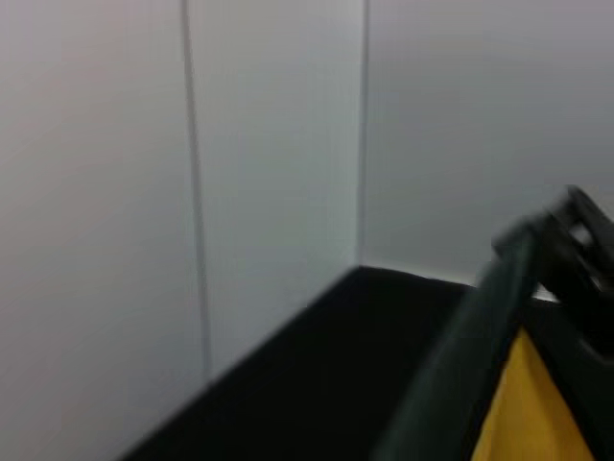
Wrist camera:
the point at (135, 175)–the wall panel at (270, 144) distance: 21.8 cm
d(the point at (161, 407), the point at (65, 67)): 35.1 cm
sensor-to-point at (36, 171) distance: 41.6 cm
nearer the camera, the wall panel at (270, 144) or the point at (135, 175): The point at (135, 175)
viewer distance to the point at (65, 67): 41.9 cm
